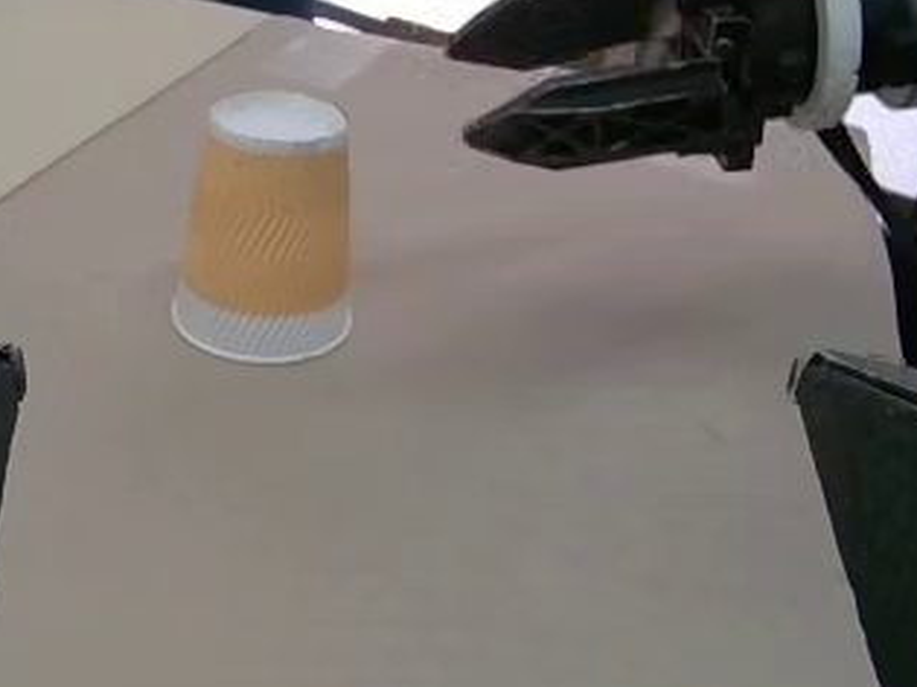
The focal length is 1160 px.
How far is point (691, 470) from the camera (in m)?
0.392
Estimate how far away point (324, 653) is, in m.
0.309
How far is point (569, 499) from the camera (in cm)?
37.4
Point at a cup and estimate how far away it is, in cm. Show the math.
Pixel: (266, 275)
Endpoints: (262, 91), (262, 362)
Size in pixels = 362 - 91 = 271 px
Actual size: about 10.3 cm
Distance from the camera = focal length * actual size / size in pixels = 1160 * 10.3 / 271 = 44.1 cm
